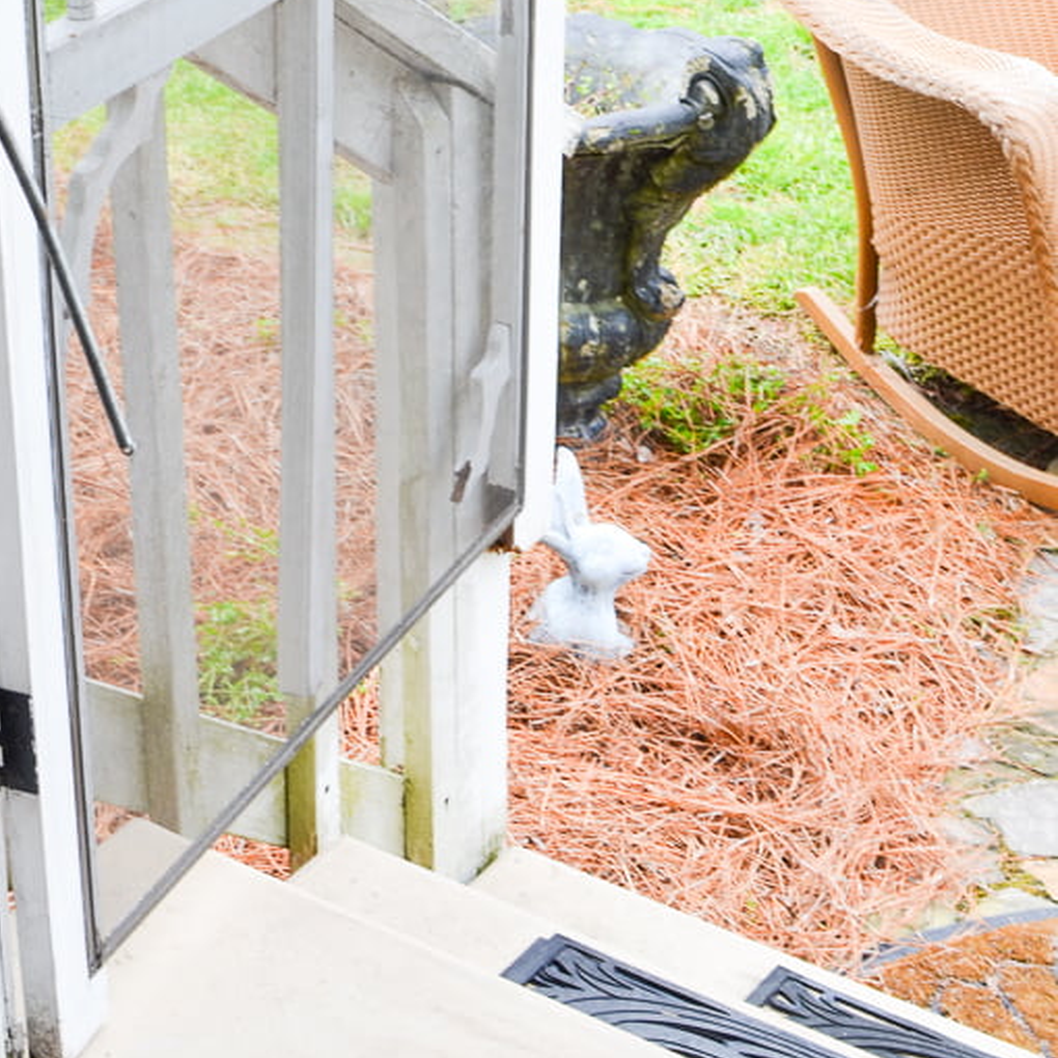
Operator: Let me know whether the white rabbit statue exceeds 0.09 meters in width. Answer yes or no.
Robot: Yes
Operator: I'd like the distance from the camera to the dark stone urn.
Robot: ~4.4 meters
